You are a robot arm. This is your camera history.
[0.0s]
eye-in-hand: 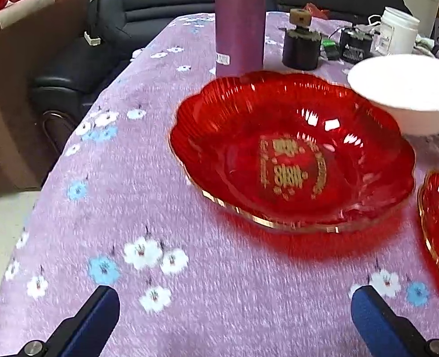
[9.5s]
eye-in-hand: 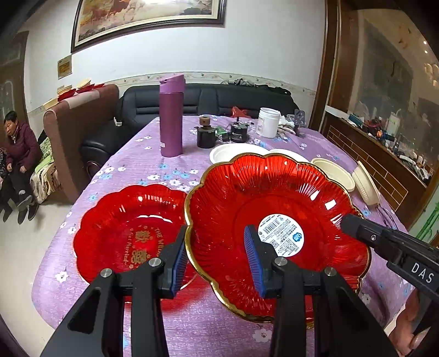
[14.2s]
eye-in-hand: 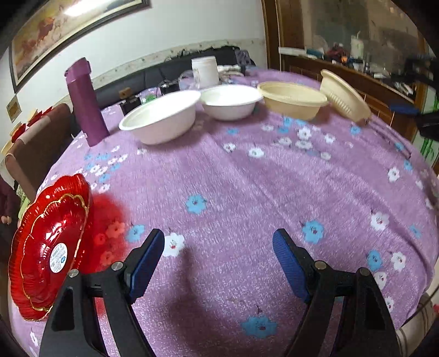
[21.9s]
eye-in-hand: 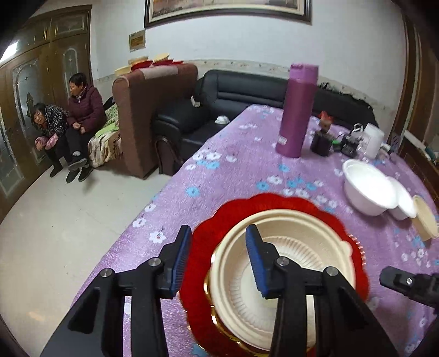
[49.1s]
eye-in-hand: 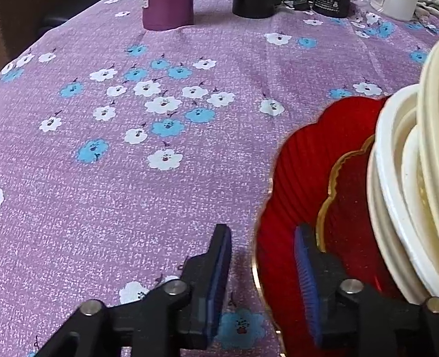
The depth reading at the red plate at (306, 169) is 12.4 cm.
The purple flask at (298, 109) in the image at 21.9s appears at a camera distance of 29.8 cm.
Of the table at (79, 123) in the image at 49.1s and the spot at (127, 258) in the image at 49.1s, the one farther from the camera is the table at (79, 123) in the image at 49.1s.
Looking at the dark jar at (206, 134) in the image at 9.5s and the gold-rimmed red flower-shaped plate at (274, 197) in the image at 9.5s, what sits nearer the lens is the gold-rimmed red flower-shaped plate.
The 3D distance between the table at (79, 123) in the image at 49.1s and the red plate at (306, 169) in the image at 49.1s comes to 17.4 cm.
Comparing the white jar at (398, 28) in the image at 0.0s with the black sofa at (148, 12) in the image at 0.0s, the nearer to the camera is the white jar.
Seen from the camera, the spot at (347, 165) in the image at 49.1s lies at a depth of 13.1 cm.
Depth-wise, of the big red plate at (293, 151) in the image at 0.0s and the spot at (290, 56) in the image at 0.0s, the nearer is the big red plate at (293, 151) in the image at 0.0s.
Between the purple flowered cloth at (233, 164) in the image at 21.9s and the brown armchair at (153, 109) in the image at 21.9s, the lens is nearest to the purple flowered cloth.
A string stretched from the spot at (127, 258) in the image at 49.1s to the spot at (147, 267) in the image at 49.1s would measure 1.2 cm.
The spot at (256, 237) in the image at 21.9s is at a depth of 10.2 cm.
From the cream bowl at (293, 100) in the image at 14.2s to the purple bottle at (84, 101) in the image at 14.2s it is 42.8 cm.
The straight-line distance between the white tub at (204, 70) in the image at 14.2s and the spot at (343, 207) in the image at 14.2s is 53.3 cm.
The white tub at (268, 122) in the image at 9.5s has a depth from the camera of 59.4 cm.
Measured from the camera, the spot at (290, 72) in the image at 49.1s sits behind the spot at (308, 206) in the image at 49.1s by 12.4 cm.
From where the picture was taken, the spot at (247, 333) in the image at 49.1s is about 11.6 cm away.
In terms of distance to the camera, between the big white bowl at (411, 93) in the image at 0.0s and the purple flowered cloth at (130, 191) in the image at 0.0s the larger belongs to the big white bowl.
